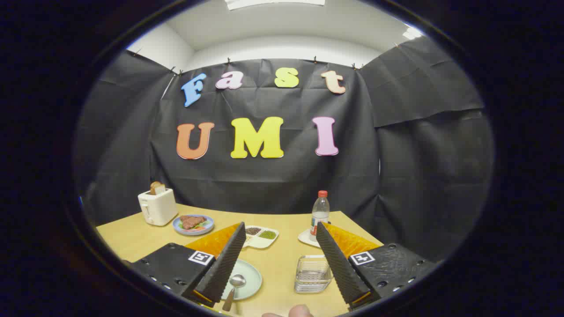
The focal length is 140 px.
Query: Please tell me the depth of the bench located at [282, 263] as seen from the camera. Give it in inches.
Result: It's 12.1 in away.
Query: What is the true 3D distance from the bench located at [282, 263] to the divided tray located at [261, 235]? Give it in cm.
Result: That's roughly 18.5 cm.
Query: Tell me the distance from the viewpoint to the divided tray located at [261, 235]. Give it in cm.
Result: The camera is 47.0 cm from the divided tray located at [261, 235].
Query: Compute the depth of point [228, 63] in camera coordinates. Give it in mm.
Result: 954 mm.
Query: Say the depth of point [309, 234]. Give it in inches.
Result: I'd say 19.5 in.
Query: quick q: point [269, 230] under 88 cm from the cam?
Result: Yes.
